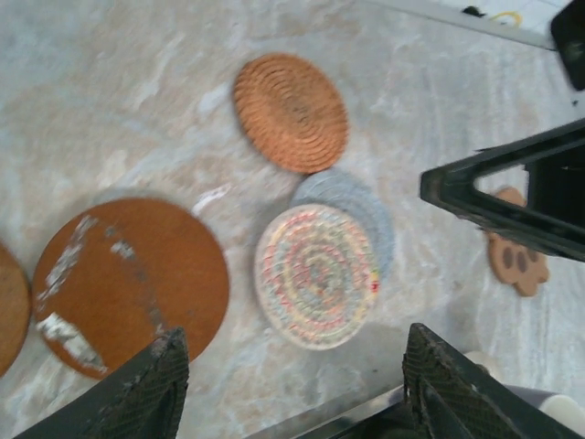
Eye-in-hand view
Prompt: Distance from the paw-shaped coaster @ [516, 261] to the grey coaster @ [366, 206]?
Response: 0.218 metres

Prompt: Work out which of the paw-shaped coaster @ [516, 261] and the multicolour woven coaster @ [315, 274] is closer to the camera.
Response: the multicolour woven coaster

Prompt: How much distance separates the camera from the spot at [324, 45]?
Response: 0.339 metres

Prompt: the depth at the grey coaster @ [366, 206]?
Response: 0.315 metres

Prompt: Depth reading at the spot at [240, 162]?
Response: 0.273 metres

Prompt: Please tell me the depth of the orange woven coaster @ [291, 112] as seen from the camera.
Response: 0.299 metres

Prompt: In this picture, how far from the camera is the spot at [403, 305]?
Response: 0.318 metres

